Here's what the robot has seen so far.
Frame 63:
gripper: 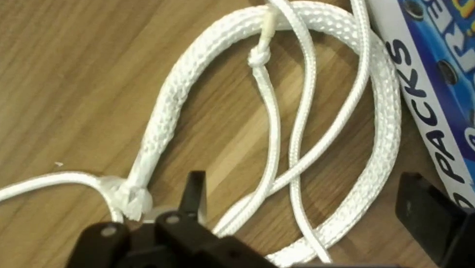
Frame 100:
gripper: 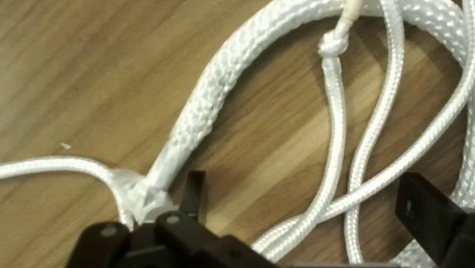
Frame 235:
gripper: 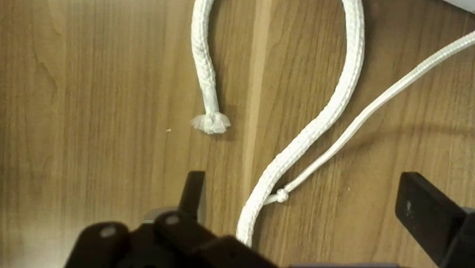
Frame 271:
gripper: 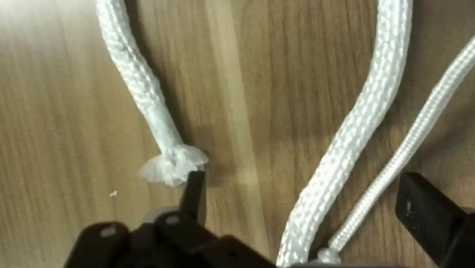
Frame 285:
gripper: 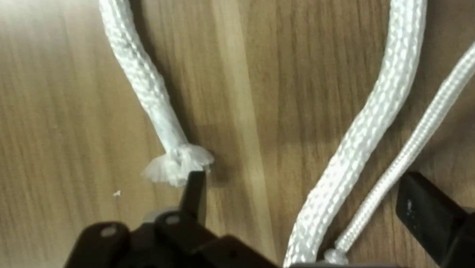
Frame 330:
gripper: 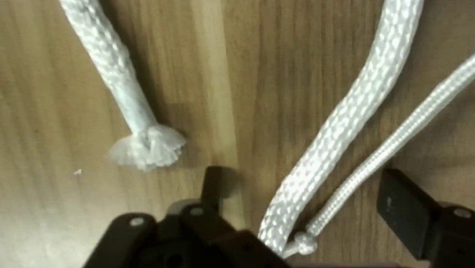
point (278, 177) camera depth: 16.6 cm.
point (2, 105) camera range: 16.0 cm.
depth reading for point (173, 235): 11.5 cm.
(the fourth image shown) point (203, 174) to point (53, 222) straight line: 9.9 cm.
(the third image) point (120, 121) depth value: 31.3 cm.
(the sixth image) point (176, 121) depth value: 16.0 cm.
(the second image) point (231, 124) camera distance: 16.0 cm.
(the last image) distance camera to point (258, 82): 15.3 cm.
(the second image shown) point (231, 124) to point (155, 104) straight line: 3.4 cm.
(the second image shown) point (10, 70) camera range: 15.1 cm.
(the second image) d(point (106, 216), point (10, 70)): 7.5 cm.
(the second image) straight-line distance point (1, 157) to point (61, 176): 2.7 cm.
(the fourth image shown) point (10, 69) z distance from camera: 18.8 cm.
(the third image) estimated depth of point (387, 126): 29.6 cm.
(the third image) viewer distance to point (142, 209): 31.8 cm.
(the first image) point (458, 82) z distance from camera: 14.9 cm.
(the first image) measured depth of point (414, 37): 16.2 cm.
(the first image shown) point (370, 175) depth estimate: 21.0 cm.
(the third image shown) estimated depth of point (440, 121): 29.3 cm.
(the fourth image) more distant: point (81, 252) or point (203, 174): Point (203, 174).
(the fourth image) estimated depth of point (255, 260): 9.0 cm.
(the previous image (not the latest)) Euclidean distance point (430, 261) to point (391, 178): 4.4 cm.
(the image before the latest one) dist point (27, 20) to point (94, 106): 5.4 cm.
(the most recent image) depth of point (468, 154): 16.0 cm.
